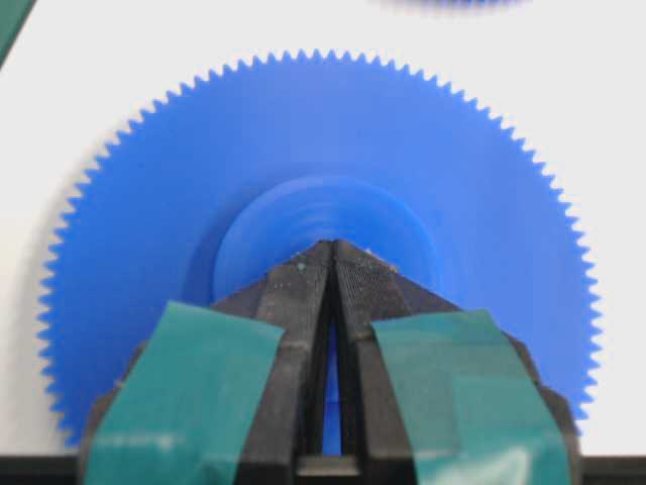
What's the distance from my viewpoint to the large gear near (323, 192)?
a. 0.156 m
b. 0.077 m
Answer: a
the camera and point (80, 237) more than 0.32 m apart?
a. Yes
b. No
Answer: b
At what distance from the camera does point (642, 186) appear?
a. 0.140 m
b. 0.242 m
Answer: a
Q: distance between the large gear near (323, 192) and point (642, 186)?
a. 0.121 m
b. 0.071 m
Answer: b
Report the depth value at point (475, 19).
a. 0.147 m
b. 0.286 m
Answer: a
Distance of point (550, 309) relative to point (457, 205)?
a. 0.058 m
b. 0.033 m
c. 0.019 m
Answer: b
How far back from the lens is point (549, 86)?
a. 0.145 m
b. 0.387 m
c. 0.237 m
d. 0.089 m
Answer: a
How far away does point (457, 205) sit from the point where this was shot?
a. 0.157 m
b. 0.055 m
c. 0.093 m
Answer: a
